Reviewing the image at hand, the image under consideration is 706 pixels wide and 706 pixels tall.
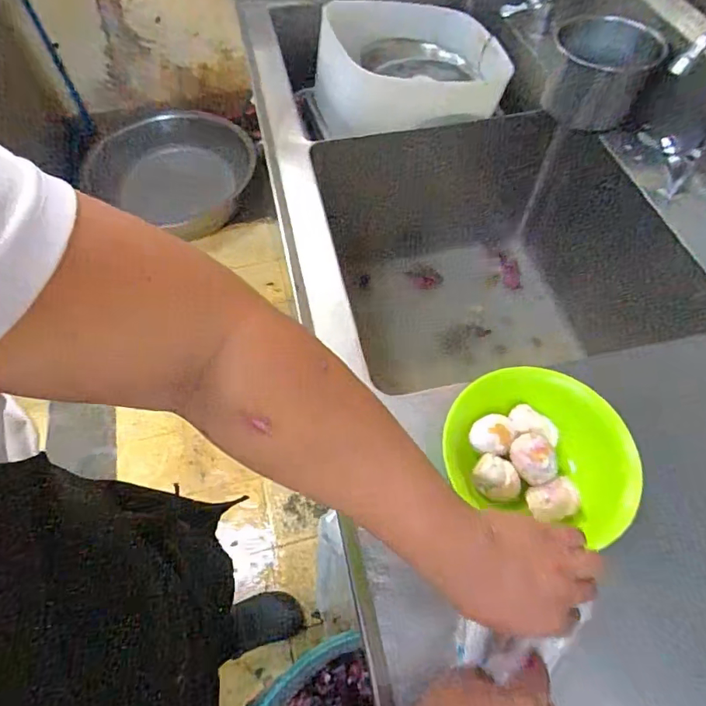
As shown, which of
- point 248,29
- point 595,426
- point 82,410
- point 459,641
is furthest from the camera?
point 82,410

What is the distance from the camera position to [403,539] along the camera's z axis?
13.80 inches

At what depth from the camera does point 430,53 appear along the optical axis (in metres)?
1.107

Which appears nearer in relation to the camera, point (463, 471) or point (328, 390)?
point (328, 390)

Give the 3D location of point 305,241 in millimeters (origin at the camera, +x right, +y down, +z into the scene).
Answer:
(-90, -210, 904)

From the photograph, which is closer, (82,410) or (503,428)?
(503,428)

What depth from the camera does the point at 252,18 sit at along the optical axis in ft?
3.438

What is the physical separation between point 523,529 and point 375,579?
0.166 meters

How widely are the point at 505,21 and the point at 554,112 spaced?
33.3 centimetres

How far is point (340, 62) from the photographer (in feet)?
3.422

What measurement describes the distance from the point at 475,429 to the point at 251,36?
40.13 inches

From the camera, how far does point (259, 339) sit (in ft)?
0.874

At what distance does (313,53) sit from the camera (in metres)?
1.057

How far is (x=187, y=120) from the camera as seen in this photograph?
6.607 ft

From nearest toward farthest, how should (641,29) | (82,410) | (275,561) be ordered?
(641,29) → (275,561) → (82,410)

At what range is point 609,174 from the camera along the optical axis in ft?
2.869

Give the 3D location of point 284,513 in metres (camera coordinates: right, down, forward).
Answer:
(-0.186, 0.438, 1.300)

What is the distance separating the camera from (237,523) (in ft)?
4.207

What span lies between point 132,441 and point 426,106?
1198mm

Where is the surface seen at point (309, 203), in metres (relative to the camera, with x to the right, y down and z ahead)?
(-0.081, -0.277, 0.884)

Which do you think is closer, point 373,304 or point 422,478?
point 422,478

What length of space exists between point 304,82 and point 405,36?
255 mm

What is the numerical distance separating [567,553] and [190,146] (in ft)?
7.091
